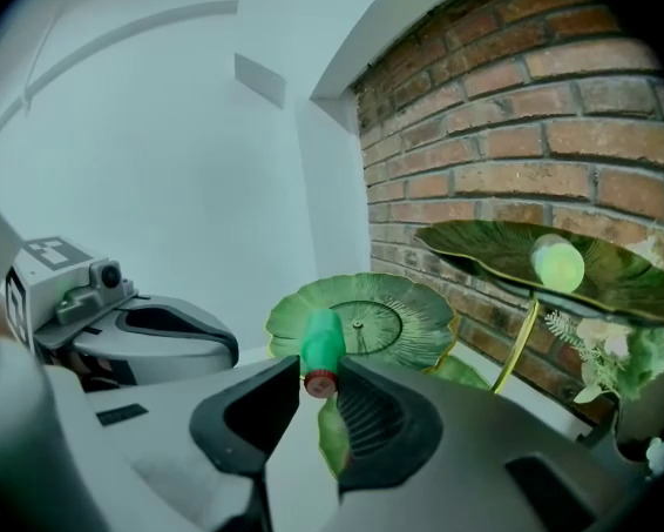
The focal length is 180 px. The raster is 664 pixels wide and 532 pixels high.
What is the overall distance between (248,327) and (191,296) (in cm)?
23.4

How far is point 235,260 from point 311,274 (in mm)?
266

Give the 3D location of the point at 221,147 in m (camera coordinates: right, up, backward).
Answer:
(-0.358, 0.395, -0.459)

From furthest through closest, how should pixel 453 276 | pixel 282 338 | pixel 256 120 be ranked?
1. pixel 256 120
2. pixel 453 276
3. pixel 282 338

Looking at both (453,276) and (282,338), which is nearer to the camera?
(282,338)

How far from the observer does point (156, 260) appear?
1.481ft

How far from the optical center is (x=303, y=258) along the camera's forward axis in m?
0.602

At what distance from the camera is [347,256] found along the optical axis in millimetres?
597

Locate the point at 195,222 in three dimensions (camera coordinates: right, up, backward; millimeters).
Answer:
(-443, 145, -478)

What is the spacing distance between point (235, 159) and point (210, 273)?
39.0 centimetres

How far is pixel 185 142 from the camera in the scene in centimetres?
41.3

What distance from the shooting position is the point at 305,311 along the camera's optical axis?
8.76 inches

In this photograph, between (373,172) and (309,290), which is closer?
(309,290)

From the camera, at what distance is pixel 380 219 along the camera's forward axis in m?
0.522

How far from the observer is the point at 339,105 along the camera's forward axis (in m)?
0.463

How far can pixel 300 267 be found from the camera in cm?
60.7

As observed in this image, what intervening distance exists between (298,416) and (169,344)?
0.829 feet
